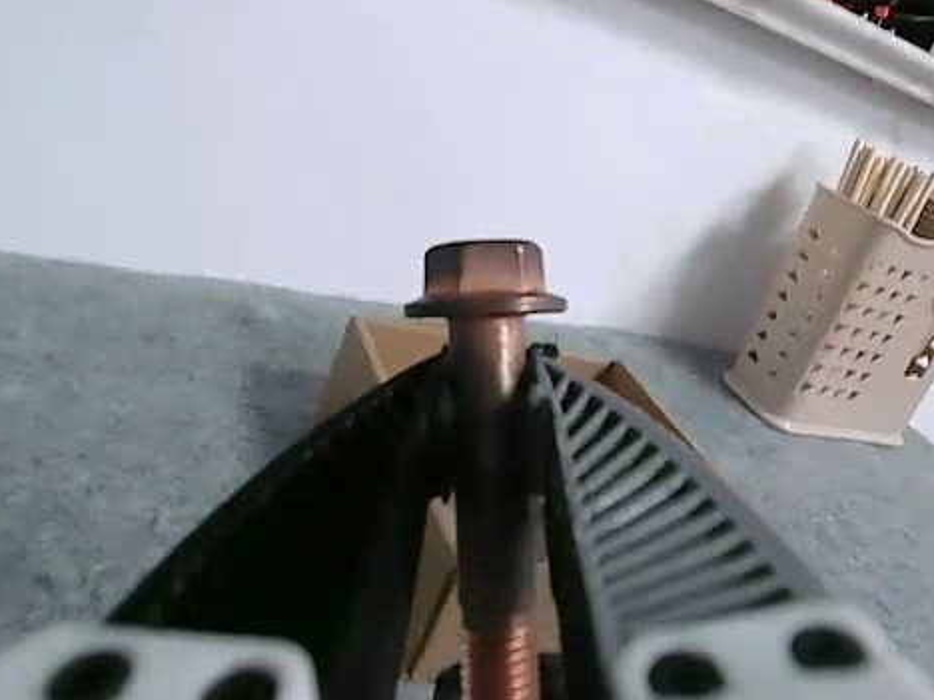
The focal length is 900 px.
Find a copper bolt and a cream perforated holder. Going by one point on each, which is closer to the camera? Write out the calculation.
Copper bolt: pixel (483, 286), depth ≈ 11.5 cm
Cream perforated holder: pixel (869, 308), depth ≈ 58.4 cm
Depths: 11.5 < 58.4
Answer: copper bolt
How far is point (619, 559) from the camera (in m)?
0.084
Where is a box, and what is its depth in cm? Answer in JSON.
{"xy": [376, 348], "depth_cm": 41.5}
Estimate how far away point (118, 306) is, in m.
0.437
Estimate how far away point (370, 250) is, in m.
0.541
